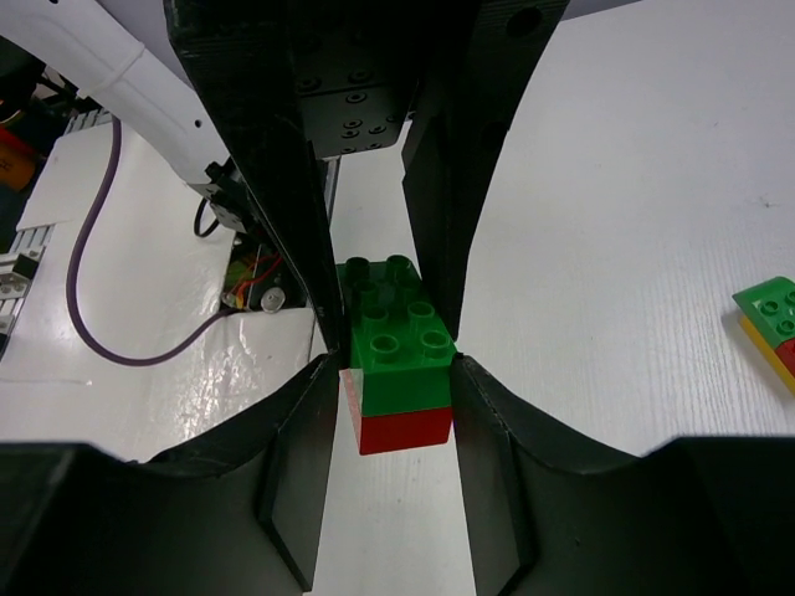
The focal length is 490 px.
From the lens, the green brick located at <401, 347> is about sixteen centimetres away.
